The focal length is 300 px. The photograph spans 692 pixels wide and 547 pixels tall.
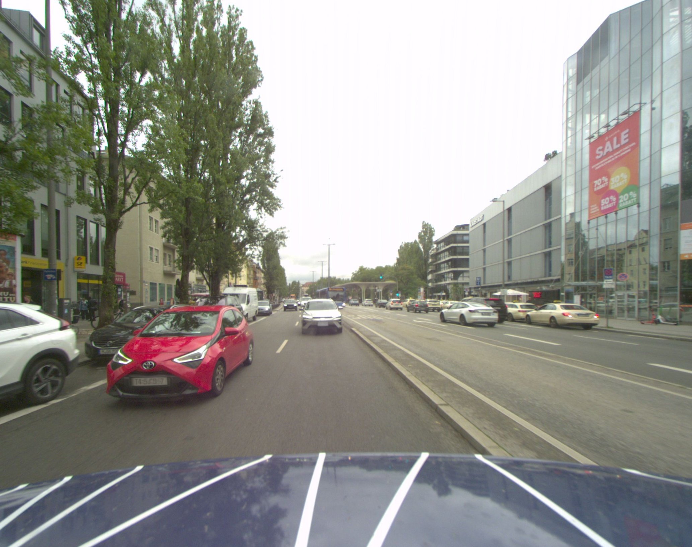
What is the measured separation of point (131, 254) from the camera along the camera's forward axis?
34831 mm

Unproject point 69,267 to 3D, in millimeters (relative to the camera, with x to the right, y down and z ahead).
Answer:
(-20108, -439, 20624)

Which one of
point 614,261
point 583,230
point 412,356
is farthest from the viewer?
point 583,230

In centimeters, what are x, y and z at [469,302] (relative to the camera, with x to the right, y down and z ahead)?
(694, 175, 1796)

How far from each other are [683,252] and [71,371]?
3077 cm

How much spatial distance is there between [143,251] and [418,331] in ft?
117

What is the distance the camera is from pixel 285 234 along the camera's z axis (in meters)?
29.3

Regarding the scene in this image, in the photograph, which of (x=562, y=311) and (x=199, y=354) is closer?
(x=199, y=354)

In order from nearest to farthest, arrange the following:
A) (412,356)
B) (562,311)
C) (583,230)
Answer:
(412,356)
(562,311)
(583,230)

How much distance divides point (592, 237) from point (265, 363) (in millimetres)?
31907

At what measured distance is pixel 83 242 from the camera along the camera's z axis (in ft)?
83.7

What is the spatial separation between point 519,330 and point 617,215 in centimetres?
1798

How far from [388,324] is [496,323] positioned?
216 inches

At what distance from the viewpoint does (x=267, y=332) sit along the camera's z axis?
49.5ft

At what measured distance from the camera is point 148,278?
35.9m

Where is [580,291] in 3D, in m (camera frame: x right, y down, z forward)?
(21.25, 1.81, 29.58)

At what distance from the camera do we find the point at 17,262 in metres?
10.2

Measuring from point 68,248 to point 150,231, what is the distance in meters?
17.5

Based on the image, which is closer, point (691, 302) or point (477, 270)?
point (691, 302)

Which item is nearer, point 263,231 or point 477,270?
point 263,231

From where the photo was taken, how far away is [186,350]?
4.49m

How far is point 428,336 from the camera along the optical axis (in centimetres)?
1175

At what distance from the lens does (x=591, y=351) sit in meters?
9.82
